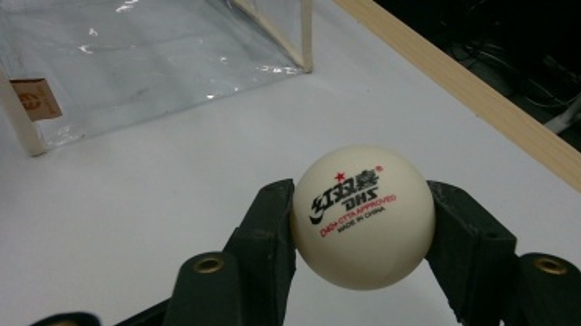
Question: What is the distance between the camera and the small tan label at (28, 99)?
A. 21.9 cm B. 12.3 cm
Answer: A. 21.9 cm

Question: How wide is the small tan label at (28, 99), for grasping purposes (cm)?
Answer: 1.8 cm

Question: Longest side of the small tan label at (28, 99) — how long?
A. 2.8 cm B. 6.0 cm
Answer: A. 2.8 cm

